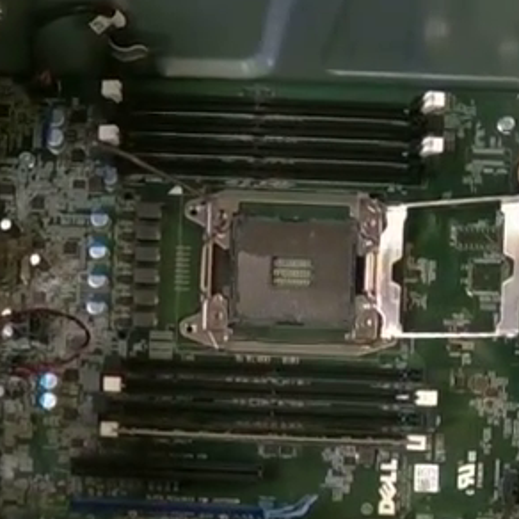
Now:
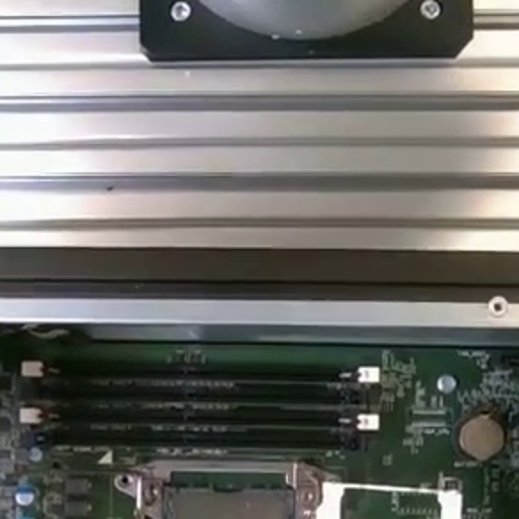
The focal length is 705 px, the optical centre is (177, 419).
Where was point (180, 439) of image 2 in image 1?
[249, 170]
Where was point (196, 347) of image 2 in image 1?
[266, 85]
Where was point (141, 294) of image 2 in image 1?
out of view
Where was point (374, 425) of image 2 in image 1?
[438, 148]
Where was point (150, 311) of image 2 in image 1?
out of view
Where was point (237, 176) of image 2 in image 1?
out of view
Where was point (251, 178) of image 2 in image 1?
out of view
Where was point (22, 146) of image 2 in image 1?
out of view
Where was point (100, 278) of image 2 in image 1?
out of view
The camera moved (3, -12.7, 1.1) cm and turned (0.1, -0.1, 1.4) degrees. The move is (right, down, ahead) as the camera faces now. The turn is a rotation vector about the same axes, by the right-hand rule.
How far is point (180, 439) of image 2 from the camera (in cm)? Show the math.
In image 1: (249, 170)
Lens distortion: small
Corrected for the turn = (249, 170) rotated by (-0.1, 0.1, -1.4) degrees = (244, 170)
Disparity in y = 170 − 439 = -269 px
Pixels from centre = 170 − 419 = -249 px
Depth = (focal length × move down − pixels from centre × move ahead) ÷ disparity = (705 × (-12.7) − (-249) × 1.1) ÷ (-269) = (-8953.5 − (-273.9)) ÷ (-269) = -8679.6 ÷ (-269) = 32.3 cm
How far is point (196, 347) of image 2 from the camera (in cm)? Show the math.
In image 1: (266, 85)
Lens distortion: small
Corrected for the turn = (266, 85) rotated by (-0.1, 0.1, -1.4) degrees = (259, 84)
Disparity in y = 84 − 347 = -263 px
Pixels from centre = 84 − 419 = -335 px
Depth = (focal length × move down − pixels from centre × move ahead) ÷ disparity = (705 × (-12.7) − (-335) × 1.1) ÷ (-263) = (-8953.5 − (-368.5)) ÷ (-263) = -8585 ÷ (-263) = 32.6 cm
